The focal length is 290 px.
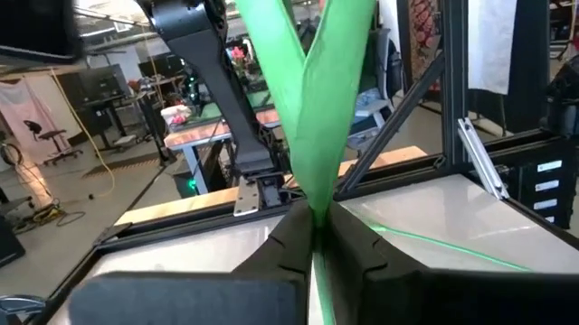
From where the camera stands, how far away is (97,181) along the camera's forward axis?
3907 millimetres

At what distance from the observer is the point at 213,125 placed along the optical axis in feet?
5.295

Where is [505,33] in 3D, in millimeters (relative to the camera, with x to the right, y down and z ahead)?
(1500, -922, 2031)

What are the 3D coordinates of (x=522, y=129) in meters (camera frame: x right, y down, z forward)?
(1.773, -0.273, 2.223)

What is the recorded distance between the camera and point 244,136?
0.483 m

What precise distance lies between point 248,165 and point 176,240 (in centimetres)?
20.9

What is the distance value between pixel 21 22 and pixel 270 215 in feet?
1.568

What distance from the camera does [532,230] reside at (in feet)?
1.278

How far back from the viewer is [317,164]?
9.1cm

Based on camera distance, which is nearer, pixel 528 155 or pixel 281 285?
pixel 281 285

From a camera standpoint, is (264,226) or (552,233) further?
(264,226)

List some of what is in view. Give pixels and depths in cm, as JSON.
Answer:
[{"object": "stem", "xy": [318, 211], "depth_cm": 9.3}]

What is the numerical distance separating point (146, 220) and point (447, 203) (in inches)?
23.64

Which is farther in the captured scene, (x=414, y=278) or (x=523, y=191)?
(x=523, y=191)

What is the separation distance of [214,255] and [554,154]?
66.1 cm

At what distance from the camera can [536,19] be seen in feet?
5.932

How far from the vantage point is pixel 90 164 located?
15.674 feet

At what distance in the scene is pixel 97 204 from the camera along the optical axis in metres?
3.212
